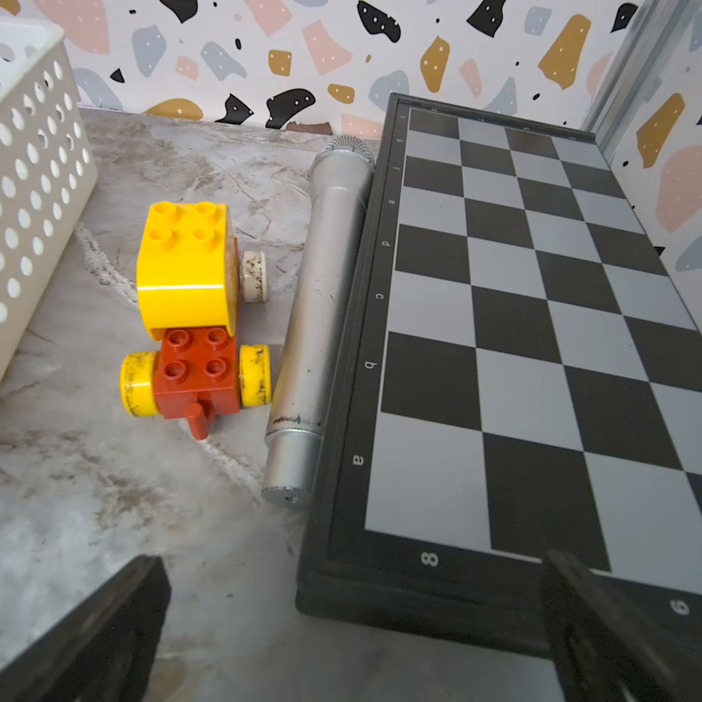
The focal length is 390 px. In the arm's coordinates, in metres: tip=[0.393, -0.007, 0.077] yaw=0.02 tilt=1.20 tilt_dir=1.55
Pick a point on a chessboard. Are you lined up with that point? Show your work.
Chessboard: at (354, 571)
Where the gripper would land if lowered straight down: (345, 597)
Offset right in the image: about 0.002 m
Offset up in the image: about 0.006 m
Image right, in the arm's axes = (cos(yaw), sin(yaw)) = (cos(0.02), sin(0.02)) = (1.000, 0.020)
Image up, in the arm's axes = (-sin(yaw), cos(yaw)) = (-0.020, 1.000)
Move = offset right * image right + offset up * image up = 0.002 * (1.000, 0.020) + 0.006 * (-0.020, 1.000) = (0.002, 0.006) m
Goal = tip + move = (0.393, -0.007) + (0.002, 0.006) = (0.395, -0.001) m
Distance to move = sqrt(0.002^2 + 0.006^2) = 0.006 m
Lined up (within 0.02 m)? 0.006 < 0.02, so yes
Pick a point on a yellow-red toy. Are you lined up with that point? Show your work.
Yellow-red toy: at (189, 316)
Where the gripper would land if lowered straight down: (345, 597)
Offset right in the image: about -0.065 m
Offset up in the image: about 0.085 m
Image right, in the arm's axes = (cos(yaw), sin(yaw)) = (cos(0.02), sin(0.02)) = (1.000, 0.020)
Image up, in the arm's axes = (-sin(yaw), cos(yaw)) = (-0.020, 1.000)
Move = offset right * image right + offset up * image up = -0.065 * (1.000, 0.020) + 0.085 * (-0.020, 1.000) = (-0.067, 0.084) m
Goal = tip + move = (0.393, -0.007) + (-0.067, 0.084) = (0.326, 0.077) m
Distance to move = sqrt((-0.067)^2 + 0.084^2) = 0.107 m
Lined up (within 0.02 m)? 0.107 >= 0.02, so no
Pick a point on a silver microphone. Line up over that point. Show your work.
Silver microphone: at (317, 316)
Where the gripper would land if lowered straight down: (345, 597)
Offset right in the image: about -0.017 m
Offset up in the image: about 0.110 m
Image right, in the arm's axes = (cos(yaw), sin(yaw)) = (cos(0.02), sin(0.02)) = (1.000, 0.020)
Image up, in the arm's axes = (-sin(yaw), cos(yaw)) = (-0.020, 1.000)
Move = offset right * image right + offset up * image up = -0.017 * (1.000, 0.020) + 0.110 * (-0.020, 1.000) = (-0.019, 0.110) m
Goal = tip + move = (0.393, -0.007) + (-0.019, 0.110) = (0.374, 0.103) m
Distance to move = sqrt((-0.019)^2 + 0.110^2) = 0.112 m
Lined up before the move (within 0.02 m)? 0.112 >= 0.02, so no
